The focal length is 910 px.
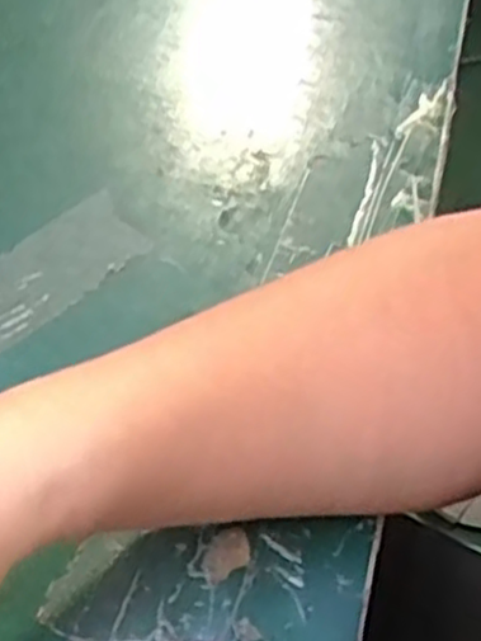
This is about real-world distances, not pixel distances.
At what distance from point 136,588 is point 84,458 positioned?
0.269 feet

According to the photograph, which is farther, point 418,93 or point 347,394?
point 418,93

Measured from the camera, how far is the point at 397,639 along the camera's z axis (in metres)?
0.485

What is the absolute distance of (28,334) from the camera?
1.203 feet

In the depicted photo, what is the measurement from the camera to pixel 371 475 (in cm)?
28.5

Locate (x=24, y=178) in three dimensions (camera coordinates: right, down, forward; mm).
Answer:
(-99, -64, 424)

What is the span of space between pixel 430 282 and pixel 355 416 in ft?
0.162

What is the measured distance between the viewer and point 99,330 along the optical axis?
0.371 m

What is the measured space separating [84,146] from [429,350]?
221 millimetres

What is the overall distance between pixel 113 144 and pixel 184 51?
0.077m

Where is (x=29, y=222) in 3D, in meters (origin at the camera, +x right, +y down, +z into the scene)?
(-0.093, -0.042, 0.406)

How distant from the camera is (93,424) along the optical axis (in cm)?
24.1

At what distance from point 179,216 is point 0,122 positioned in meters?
0.107

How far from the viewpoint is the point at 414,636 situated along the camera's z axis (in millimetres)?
487

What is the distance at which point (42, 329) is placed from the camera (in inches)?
14.50

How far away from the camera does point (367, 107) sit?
46.5cm

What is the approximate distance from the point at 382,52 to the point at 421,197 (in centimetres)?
10.4

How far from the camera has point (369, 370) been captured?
0.278 meters

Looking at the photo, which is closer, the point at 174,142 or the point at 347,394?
the point at 347,394

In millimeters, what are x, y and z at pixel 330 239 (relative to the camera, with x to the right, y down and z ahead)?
(37, -33, 406)
